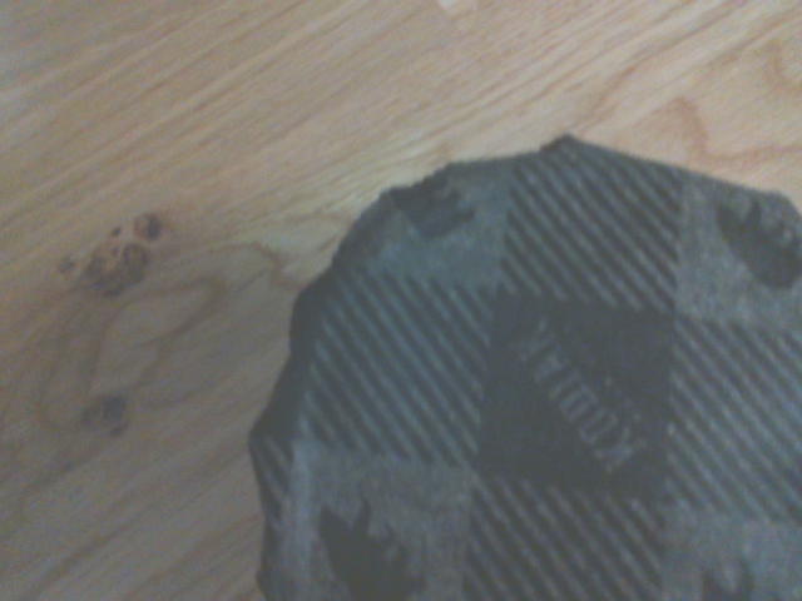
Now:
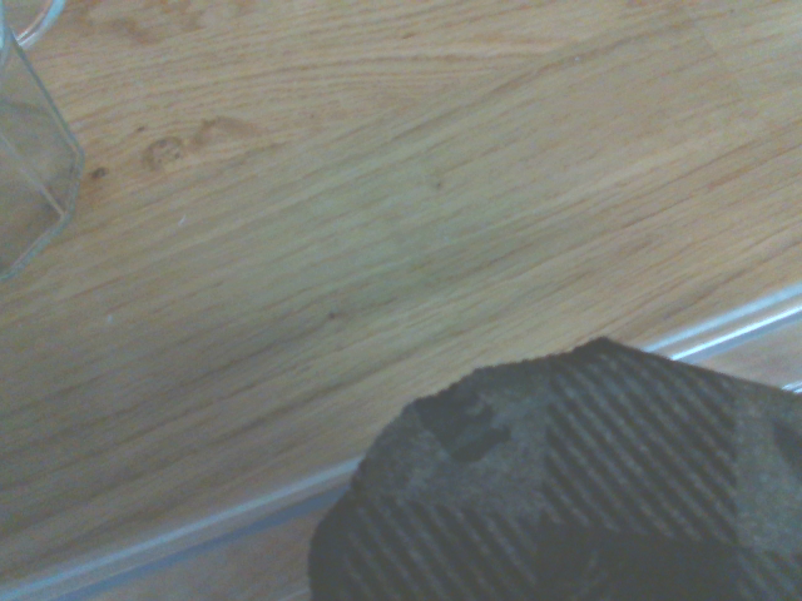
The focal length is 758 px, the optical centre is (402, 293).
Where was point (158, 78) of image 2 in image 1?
out of view
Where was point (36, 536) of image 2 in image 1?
out of view
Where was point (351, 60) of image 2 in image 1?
out of view
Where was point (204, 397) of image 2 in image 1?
out of view
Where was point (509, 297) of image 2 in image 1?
out of view
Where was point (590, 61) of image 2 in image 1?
out of view
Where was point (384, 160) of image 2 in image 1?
out of view
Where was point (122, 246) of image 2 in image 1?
out of view
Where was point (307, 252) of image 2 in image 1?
out of view
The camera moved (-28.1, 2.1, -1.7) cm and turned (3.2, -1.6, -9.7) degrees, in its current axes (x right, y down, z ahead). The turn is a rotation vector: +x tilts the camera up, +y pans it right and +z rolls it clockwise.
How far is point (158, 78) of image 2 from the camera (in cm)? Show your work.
Match in image 1: out of view, so can't triangulate
Estimated depth ≈ 23.7 cm
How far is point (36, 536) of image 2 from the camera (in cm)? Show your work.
Match in image 1: out of view, so can't triangulate
Estimated depth ≈ 18.4 cm
